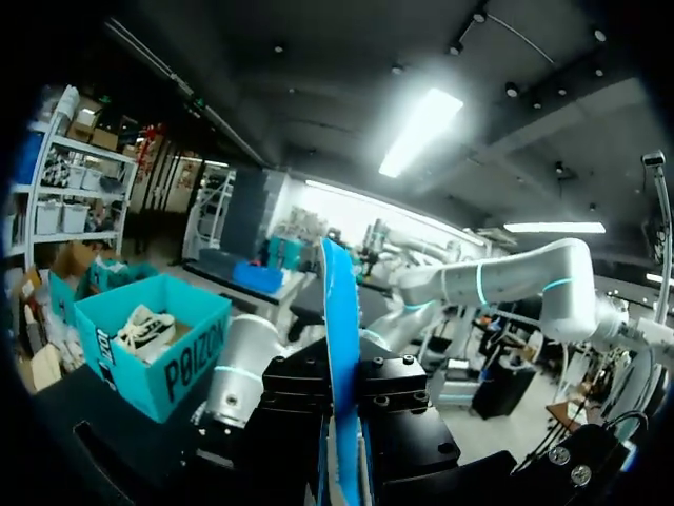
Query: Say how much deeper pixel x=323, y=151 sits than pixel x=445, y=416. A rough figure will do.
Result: 3.0 m
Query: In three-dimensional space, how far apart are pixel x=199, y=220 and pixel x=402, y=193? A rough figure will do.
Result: 4.1 m
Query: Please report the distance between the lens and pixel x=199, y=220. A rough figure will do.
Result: 3.5 m
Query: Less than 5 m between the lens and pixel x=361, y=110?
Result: Yes
